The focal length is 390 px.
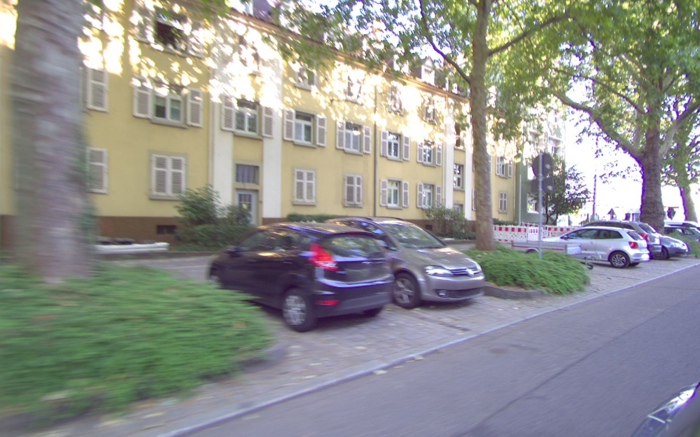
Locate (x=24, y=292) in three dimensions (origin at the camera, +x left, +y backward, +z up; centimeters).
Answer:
(295, -352, -65)

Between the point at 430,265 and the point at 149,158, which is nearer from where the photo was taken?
the point at 430,265

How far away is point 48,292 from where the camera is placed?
12.4ft

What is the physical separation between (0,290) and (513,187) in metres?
35.8

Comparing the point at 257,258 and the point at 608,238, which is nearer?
the point at 257,258

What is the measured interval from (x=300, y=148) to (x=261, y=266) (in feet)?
48.8

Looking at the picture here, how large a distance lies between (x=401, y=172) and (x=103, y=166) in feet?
54.0

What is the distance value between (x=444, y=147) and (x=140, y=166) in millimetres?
19833

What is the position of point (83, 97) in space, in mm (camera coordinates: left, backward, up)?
(3136, -4590, 1374)

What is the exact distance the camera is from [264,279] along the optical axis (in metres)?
5.99

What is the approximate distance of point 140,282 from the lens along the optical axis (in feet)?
15.2

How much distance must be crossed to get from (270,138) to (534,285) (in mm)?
14030

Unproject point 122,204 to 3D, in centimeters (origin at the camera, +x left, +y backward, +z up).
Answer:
(872, -1493, 51)

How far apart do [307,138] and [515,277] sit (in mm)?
14824

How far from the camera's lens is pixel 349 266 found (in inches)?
209

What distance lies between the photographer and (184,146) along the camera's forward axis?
16.4m

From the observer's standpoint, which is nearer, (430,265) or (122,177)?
(430,265)

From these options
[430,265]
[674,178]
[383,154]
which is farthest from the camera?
[674,178]

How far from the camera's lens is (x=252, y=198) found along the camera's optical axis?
18.6m

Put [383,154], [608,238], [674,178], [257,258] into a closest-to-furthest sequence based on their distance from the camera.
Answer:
[257,258] → [608,238] → [383,154] → [674,178]

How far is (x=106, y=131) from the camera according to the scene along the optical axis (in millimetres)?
14573

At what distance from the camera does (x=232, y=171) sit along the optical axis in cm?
2107

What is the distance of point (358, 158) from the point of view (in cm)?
2282
